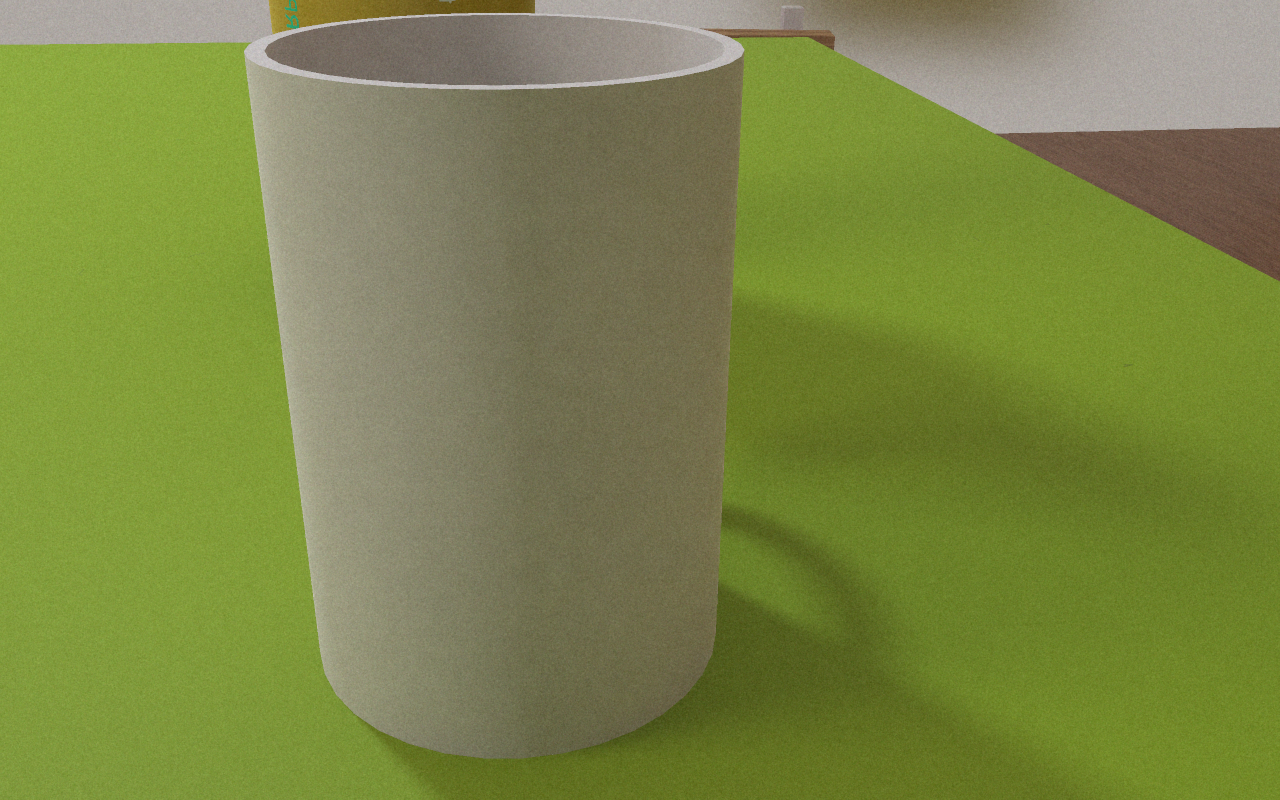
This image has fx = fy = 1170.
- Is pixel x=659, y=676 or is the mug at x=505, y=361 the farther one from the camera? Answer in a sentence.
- Pixel x=659, y=676 sits farther back.
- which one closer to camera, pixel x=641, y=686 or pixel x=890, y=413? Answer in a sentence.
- That would be pixel x=641, y=686.
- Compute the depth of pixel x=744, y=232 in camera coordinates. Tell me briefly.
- Somewhere near 481 mm.
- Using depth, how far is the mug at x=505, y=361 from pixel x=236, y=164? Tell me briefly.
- Close to 453 mm.
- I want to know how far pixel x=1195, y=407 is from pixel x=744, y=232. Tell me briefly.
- Roughly 200 mm in a straight line.
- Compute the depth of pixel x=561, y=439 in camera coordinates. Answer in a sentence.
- Pixel x=561, y=439 sits about 177 mm away.
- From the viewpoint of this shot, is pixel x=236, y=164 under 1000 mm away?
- yes
